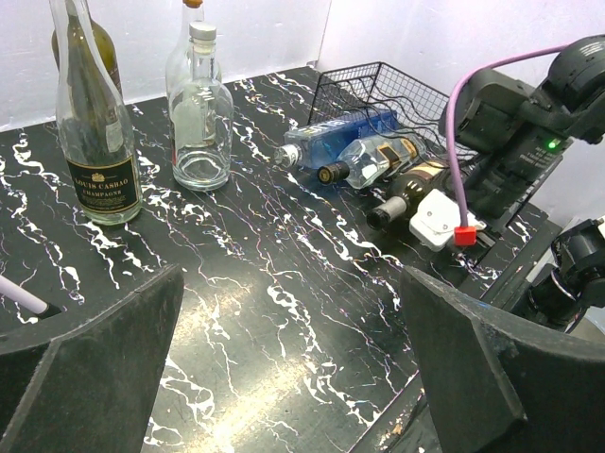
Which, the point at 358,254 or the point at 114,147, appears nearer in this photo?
the point at 114,147

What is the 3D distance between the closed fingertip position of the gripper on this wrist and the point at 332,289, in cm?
37.2

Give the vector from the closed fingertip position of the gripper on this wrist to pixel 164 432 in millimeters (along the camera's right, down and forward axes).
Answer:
(-126, 180, 207)

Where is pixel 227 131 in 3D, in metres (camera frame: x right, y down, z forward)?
(-0.102, -0.146, 0.552)

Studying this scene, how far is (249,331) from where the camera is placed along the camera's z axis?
0.446m

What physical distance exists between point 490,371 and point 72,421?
3.57 inches

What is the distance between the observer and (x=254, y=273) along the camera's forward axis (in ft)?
1.664

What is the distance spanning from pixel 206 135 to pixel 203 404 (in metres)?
0.353

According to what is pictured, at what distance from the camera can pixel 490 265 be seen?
605mm

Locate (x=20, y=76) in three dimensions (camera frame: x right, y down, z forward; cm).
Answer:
(-44.6, -24.7, 59.2)

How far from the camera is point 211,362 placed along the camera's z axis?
412 millimetres

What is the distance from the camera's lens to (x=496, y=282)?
0.583 m

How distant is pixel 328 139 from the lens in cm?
63.3

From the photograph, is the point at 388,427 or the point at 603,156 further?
the point at 603,156

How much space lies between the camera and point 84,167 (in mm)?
439

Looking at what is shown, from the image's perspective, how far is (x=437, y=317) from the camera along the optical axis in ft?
0.366

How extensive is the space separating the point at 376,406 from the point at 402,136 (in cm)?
48.0

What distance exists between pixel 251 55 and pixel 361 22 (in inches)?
11.21

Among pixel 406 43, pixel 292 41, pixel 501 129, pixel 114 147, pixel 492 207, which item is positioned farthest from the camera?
pixel 292 41

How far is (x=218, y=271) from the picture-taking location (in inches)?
19.59

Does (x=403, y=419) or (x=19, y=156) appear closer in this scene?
(x=403, y=419)

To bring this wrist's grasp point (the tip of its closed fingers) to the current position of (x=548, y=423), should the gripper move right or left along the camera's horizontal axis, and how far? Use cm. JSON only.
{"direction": "right", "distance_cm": 4.7}

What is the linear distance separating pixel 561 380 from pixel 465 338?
33mm

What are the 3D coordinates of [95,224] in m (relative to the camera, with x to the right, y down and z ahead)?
(-0.280, -0.008, 0.513)

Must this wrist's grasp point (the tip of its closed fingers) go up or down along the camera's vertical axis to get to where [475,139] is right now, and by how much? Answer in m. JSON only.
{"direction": "up", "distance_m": 0.107}

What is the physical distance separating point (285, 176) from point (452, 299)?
57.6cm

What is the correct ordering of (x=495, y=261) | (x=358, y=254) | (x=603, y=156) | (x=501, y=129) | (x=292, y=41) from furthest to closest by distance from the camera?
(x=292, y=41)
(x=603, y=156)
(x=495, y=261)
(x=358, y=254)
(x=501, y=129)
